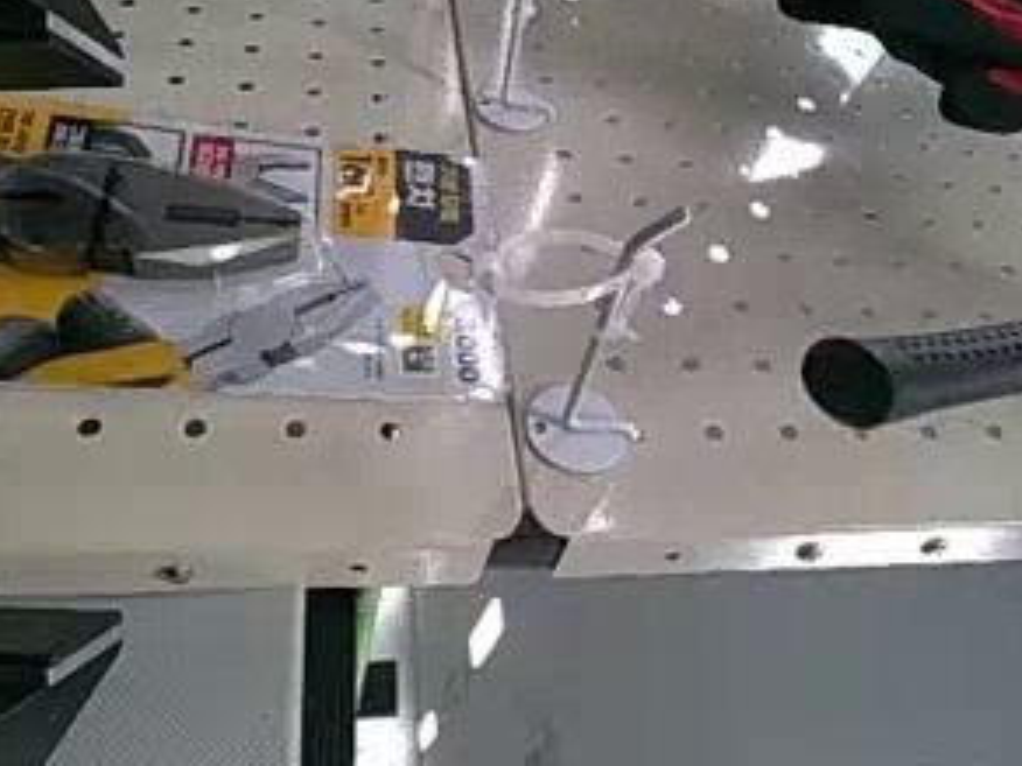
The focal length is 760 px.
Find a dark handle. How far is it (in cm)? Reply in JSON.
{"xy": [883, 379], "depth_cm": 15.1}
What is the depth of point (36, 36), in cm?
11.2
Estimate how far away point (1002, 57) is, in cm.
30.4
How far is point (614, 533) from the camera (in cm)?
22.9
